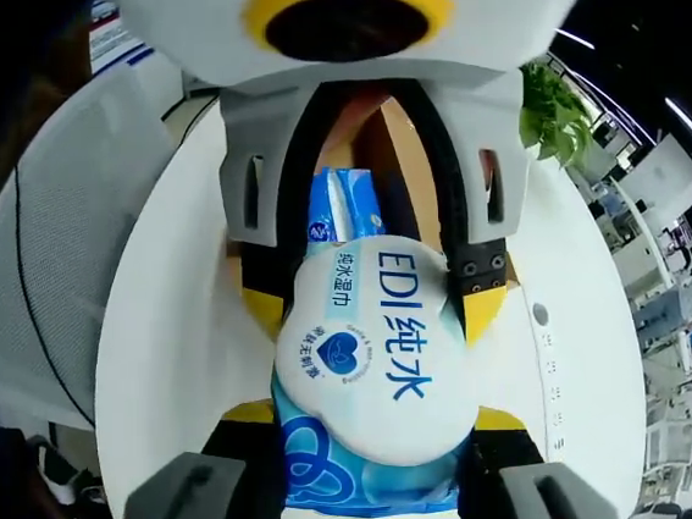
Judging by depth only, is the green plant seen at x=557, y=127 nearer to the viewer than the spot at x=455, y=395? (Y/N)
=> N
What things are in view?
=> Wipes packs, cardboard box, table, plant, chair, gripper
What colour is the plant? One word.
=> Green
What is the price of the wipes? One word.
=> Unknown
